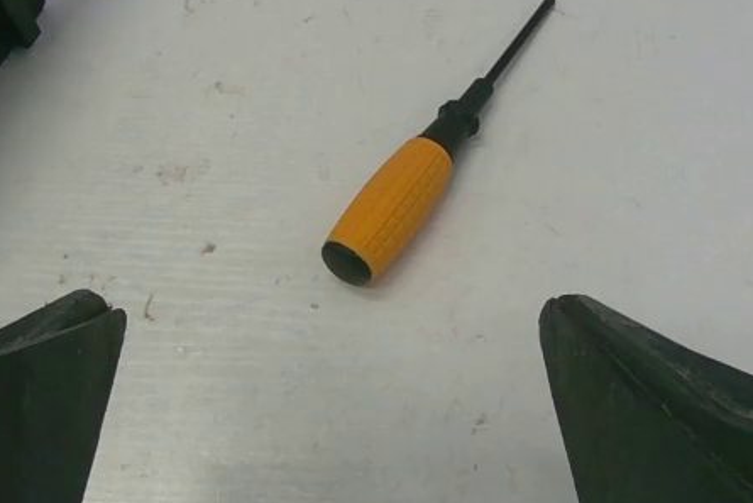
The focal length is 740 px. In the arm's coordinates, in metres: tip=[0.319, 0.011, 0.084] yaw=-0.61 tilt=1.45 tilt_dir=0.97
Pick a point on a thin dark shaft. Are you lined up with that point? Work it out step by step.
Thin dark shaft: pixel (515, 46)
Where the gripper would land if lowered straight down: (340, 432)
Error right in the image ≈ 0.070 m
Error up in the image ≈ 0.153 m
Image right, in the arm's axes = (cos(yaw), sin(yaw)) = (cos(-0.61), sin(-0.61)) = (0.820, -0.573)
Image up, in the arm's axes = (-sin(yaw), cos(yaw)) = (0.573, 0.820)
Move = error right * image right + error up * image up = 0.070 * (0.820, -0.573) + 0.153 * (0.573, 0.820) = (0.145, 0.085) m
Target = tip + move = (0.319, 0.011) + (0.145, 0.085) = (0.464, 0.096) m
Distance to move = sqrt(0.145^2 + 0.085^2) = 0.168 m
Lined up (within 0.02 m)? 0.168 >= 0.02, so no
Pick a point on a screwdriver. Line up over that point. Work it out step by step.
Screwdriver: pixel (381, 221)
Where the gripper would land if lowered straight down: (340, 432)
Error right in the image ≈ 0.014 m
Error up in the image ≈ 0.061 m
Image right, in the arm's axes = (cos(yaw), sin(yaw)) = (cos(-0.61), sin(-0.61)) = (0.820, -0.573)
Image up, in the arm's axes = (-sin(yaw), cos(yaw)) = (0.573, 0.820)
Move = error right * image right + error up * image up = 0.014 * (0.820, -0.573) + 0.061 * (0.573, 0.820) = (0.046, 0.042) m
Target = tip + move = (0.319, 0.011) + (0.046, 0.042) = (0.365, 0.053) m
Distance to move = sqrt(0.046^2 + 0.042^2) = 0.062 m
Lined up to begin with (within 0.02 m)? 0.062 >= 0.02, so no
